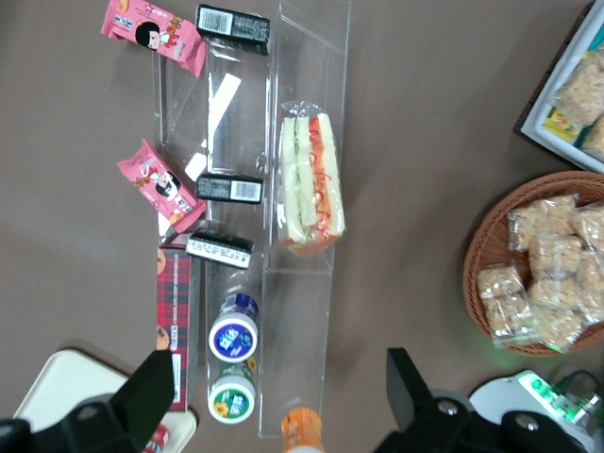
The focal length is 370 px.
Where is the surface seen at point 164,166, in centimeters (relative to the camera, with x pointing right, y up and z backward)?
(-18.4, 7.9, -47.1)

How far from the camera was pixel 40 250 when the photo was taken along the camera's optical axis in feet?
1.80

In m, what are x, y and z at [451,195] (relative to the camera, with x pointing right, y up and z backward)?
(0.227, 0.049, -0.565)

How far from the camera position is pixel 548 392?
0.62 m

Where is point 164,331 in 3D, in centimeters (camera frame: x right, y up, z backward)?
(-18.3, -13.6, -46.9)

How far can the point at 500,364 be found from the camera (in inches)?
25.11

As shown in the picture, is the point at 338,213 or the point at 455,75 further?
the point at 455,75

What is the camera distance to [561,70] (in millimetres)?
493

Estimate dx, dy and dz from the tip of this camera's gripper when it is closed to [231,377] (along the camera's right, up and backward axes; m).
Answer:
(-0.081, -0.129, -0.285)

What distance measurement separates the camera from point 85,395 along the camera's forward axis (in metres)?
0.60

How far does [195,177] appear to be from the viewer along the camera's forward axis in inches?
21.13

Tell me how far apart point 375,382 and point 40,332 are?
21.98 inches

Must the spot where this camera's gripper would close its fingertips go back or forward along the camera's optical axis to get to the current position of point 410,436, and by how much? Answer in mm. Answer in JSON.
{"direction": "back", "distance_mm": 76}

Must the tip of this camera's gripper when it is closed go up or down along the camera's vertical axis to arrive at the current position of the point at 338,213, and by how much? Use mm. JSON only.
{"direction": "up", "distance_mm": 65}

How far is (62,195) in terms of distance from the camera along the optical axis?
0.53m

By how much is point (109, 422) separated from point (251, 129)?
0.48 metres

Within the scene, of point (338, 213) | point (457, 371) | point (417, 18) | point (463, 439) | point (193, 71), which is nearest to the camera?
point (463, 439)

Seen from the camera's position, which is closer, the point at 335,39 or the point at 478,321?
the point at 335,39

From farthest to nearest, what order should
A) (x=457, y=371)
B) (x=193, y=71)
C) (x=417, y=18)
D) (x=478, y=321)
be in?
(x=457, y=371)
(x=478, y=321)
(x=417, y=18)
(x=193, y=71)

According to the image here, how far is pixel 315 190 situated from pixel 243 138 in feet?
0.81

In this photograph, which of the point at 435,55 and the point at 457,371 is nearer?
the point at 435,55

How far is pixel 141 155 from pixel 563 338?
26.32 inches

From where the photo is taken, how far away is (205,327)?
572 mm

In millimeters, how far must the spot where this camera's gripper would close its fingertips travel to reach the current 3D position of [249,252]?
276

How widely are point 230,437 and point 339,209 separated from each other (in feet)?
1.74

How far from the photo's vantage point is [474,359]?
632 mm

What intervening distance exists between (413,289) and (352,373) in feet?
0.59
